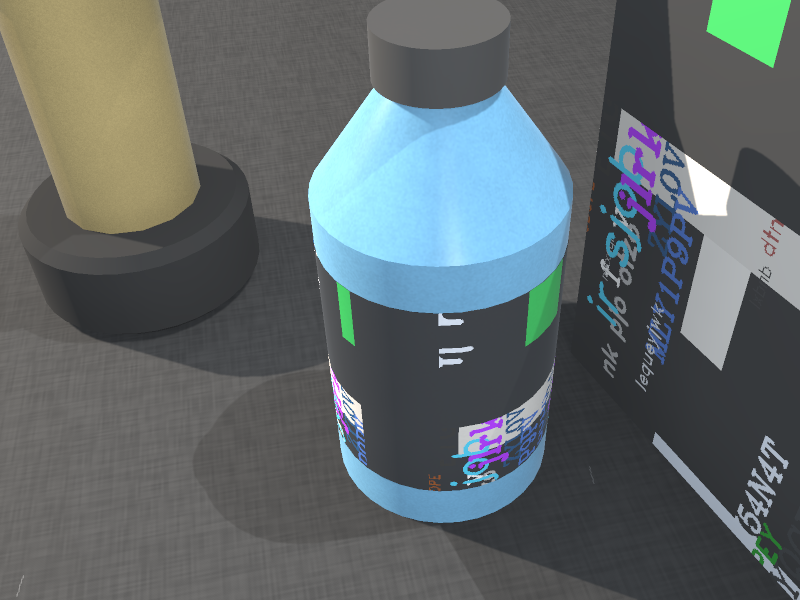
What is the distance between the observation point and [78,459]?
0.268 metres

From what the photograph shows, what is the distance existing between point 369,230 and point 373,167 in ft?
0.045

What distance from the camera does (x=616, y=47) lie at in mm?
219

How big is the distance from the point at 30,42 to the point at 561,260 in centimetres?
16.8

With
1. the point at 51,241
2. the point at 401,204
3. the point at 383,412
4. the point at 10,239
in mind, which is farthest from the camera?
the point at 10,239

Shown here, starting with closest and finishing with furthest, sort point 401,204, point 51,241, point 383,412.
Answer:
point 401,204 < point 383,412 < point 51,241

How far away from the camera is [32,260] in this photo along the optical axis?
0.299 meters

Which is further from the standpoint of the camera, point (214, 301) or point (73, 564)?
point (214, 301)

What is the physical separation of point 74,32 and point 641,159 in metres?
0.164

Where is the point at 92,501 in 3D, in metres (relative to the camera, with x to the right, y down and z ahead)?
(-0.091, 0.060, 0.256)

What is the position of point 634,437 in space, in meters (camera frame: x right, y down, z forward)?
(0.072, 0.042, 0.267)

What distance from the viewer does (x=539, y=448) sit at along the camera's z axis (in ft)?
0.820

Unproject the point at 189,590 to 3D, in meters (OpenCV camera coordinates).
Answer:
(-0.057, 0.078, 0.233)

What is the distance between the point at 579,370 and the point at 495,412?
7.9 cm

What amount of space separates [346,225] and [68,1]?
119 millimetres

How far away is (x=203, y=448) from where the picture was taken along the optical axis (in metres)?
0.270

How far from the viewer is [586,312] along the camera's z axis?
275 millimetres

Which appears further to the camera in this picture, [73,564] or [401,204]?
[73,564]

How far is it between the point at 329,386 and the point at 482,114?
0.131 metres

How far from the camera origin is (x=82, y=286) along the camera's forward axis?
0.957 feet

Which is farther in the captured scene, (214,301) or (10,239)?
(10,239)

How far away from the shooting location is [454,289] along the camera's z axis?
0.618 ft

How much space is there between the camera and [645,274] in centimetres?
23.9
